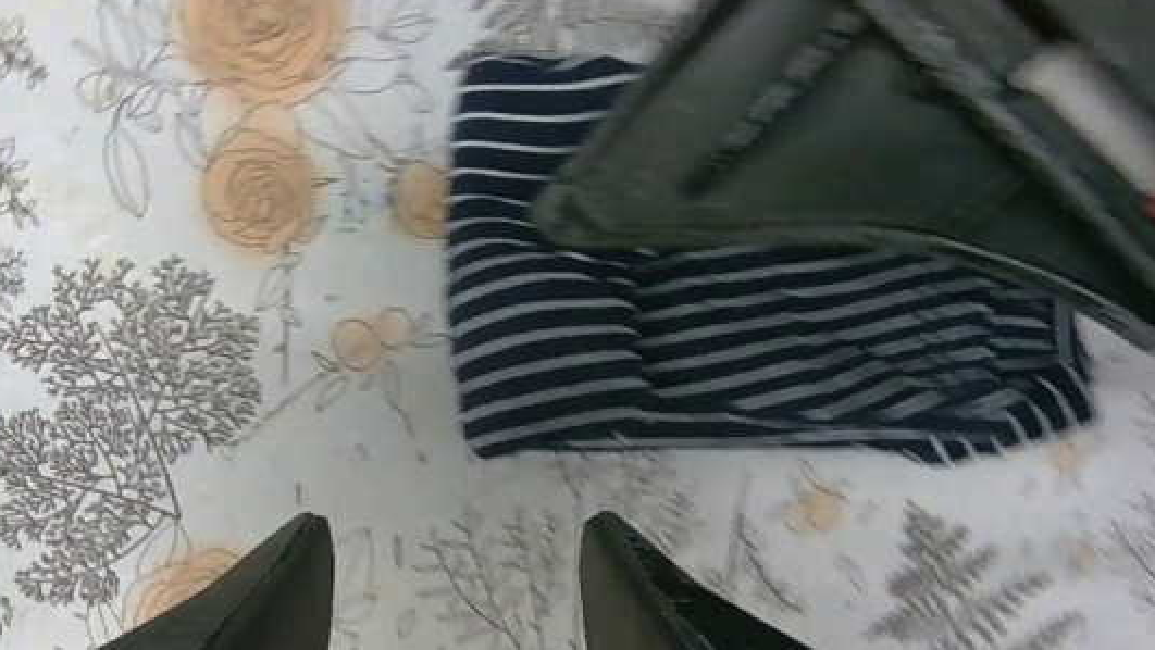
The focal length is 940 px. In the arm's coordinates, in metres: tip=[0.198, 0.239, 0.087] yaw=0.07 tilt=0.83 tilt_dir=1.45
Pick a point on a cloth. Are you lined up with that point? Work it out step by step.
Cloth: at (638, 348)
Spot straight below the gripper: (385, 470)
Gap right in the picture ≈ 0.056 m
Gap up in the picture ≈ 0.030 m
Picture right, in the arm's axes = (cos(yaw), sin(yaw)) = (cos(0.07), sin(0.07)) = (0.998, 0.070)
Picture up, in the arm's axes = (-sin(yaw), cos(yaw)) = (-0.070, 0.998)
Move = gap right * picture right + gap up * picture up = 0.056 * (0.998, 0.070) + 0.030 * (-0.070, 0.998) = (0.054, 0.034) m
Goal = tip + move = (0.198, 0.239) + (0.054, 0.034) = (0.252, 0.273) m
Distance to move = sqrt(0.054^2 + 0.034^2) = 0.064 m
Lined up (within 0.02 m)? 0.064 >= 0.02, so no
